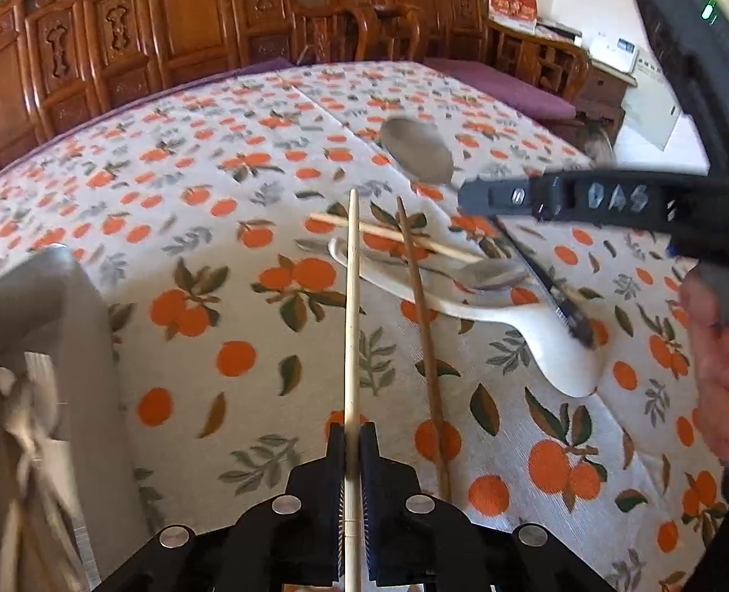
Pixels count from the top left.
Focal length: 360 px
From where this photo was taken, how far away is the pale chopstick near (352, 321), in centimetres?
About 15.4 centimetres from the camera.

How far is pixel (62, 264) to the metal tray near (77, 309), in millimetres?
Straight line: 52 millimetres.

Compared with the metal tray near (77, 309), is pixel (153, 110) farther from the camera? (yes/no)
yes

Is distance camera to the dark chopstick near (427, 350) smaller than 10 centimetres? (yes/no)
no

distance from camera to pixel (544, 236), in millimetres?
Estimated at 259 millimetres.

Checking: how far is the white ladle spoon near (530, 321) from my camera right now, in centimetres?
Its depth is about 17.1 centimetres.

